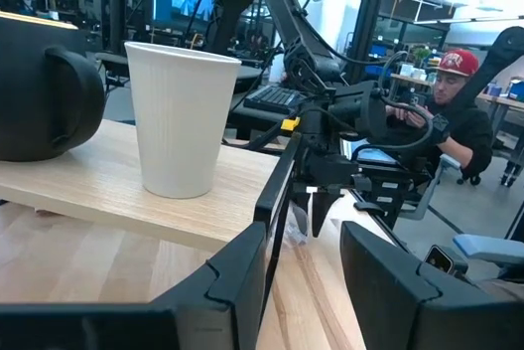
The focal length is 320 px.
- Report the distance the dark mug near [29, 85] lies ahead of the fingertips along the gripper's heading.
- 13.4 cm
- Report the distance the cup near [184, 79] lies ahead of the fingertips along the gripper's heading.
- 11.8 cm
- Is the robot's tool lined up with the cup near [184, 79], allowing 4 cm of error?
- No
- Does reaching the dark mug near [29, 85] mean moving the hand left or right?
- Left
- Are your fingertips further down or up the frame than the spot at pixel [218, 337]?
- Up
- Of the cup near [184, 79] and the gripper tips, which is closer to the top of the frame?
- The cup near [184, 79]
